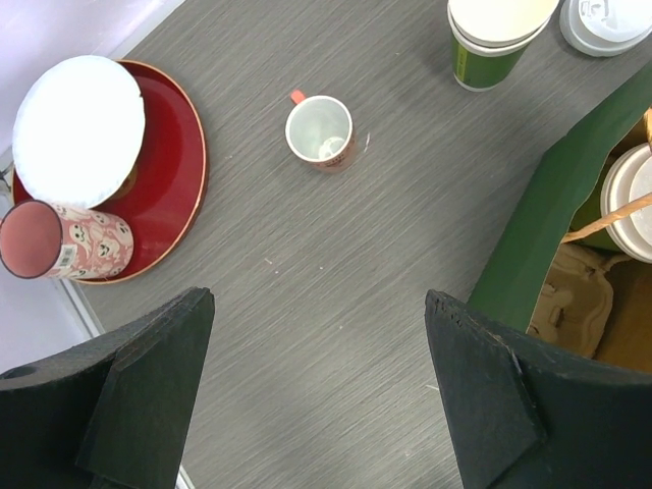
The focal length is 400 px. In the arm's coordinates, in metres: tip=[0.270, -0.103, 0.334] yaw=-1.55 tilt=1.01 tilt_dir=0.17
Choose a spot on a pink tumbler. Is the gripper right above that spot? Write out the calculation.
Pink tumbler: at (61, 240)
Where the gripper would land: (386, 294)
Offset right in the picture ≈ -0.327 m
Offset up in the picture ≈ 0.056 m
Picture right, in the arm's axes = (cos(yaw), sin(yaw)) = (cos(-1.55), sin(-1.55)) = (0.021, -1.000)
Picture up, in the arm's axes = (-sin(yaw), cos(yaw)) = (1.000, 0.021)
Move = offset right × picture right + offset up × picture up = -0.327 × (0.021, -1.000) + 0.056 × (1.000, 0.021) = (0.049, 0.328) m
Goal = tip + move = (0.270, -0.103) + (0.049, 0.328) = (0.319, 0.225) m
Length of the move = √(0.049² + 0.328²) = 0.332 m
Lined up (within 0.02 m)? 0.332 ≥ 0.02, so no
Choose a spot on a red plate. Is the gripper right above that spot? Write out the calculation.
Red plate: at (178, 188)
Where the gripper would land: (386, 294)
Offset right in the picture ≈ -0.267 m
Offset up in the picture ≈ 0.138 m
Picture right, in the arm's axes = (cos(yaw), sin(yaw)) = (cos(-1.55), sin(-1.55)) = (0.021, -1.000)
Picture up, in the arm's axes = (-sin(yaw), cos(yaw)) = (1.000, 0.021)
Move = offset right × picture right + offset up × picture up = -0.267 × (0.021, -1.000) + 0.138 × (1.000, 0.021) = (0.132, 0.270) m
Goal = tip + move = (0.270, -0.103) + (0.132, 0.270) = (0.402, 0.167) m
Length of the move = √(0.132² + 0.270²) = 0.301 m
Lined up (within 0.02 m)? 0.301 ≥ 0.02, so no
